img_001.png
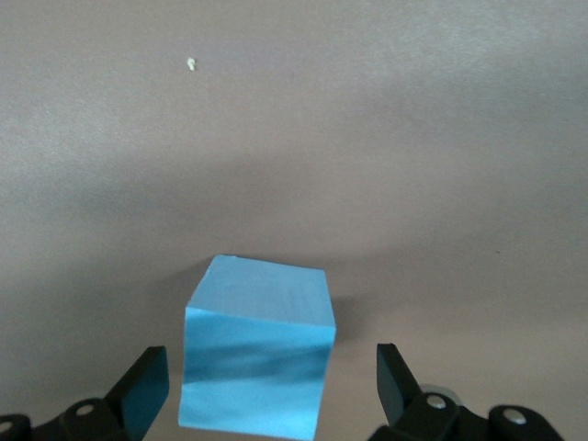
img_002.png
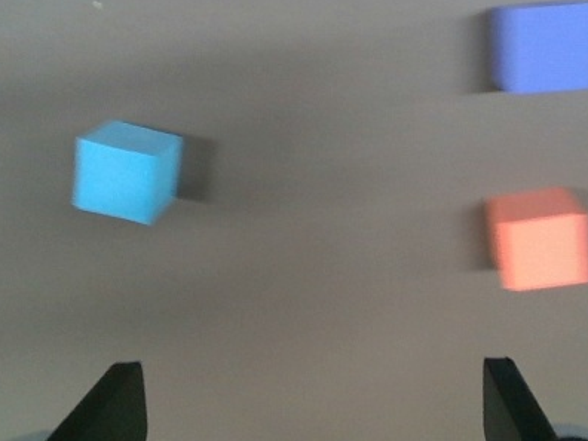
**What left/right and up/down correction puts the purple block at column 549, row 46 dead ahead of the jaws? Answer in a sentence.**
The in-plane displacement between the gripper axis and the purple block at column 549, row 46 amounts to 15.2 cm to the right and 11.1 cm up.

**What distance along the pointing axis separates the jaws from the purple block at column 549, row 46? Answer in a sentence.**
In the pointing direction, the distance still to close between the jaws and the purple block at column 549, row 46 is 25.1 cm.

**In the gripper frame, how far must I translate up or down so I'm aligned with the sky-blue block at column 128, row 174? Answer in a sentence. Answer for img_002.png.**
In the gripper's frame, the sky-blue block at column 128, row 174 sits relative to its pointing line, up or down, at 1.5 cm up.

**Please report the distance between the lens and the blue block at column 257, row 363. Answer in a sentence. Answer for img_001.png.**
The picture puts the blue block at column 257, row 363 at a depth of 14.1 cm.

